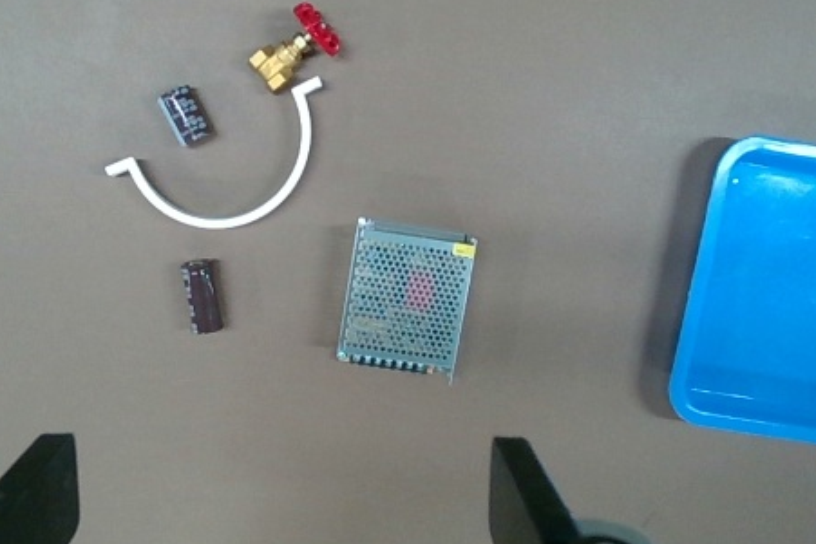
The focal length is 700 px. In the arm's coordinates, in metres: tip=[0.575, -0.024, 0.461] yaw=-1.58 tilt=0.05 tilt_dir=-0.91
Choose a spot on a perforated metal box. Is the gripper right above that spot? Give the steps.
Perforated metal box: at (408, 284)
Where the gripper would land: (297, 250)
Error right in the picture ≈ 0.094 m
Error up in the picture ≈ -0.027 m
Picture right, in the arm's axes = (cos(yaw), sin(yaw)) = (cos(-1.58), sin(-1.58)) = (-0.009, -1.000)
Picture up, in the arm's axes = (-sin(yaw), cos(yaw)) = (1.000, -0.009)
Move = error right * picture right + error up * picture up = 0.094 * (-0.009, -1.000) + (-0.027) * (1.000, -0.009) = (-0.028, -0.094) m
Goal = tip + move = (0.575, -0.024) + (-0.028, -0.094) = (0.547, -0.118) m
Distance to move = sqrt((-0.028)^2 + (-0.094)^2) = 0.098 m
Lined up (within 0.02 m)? 0.098 >= 0.02, so no
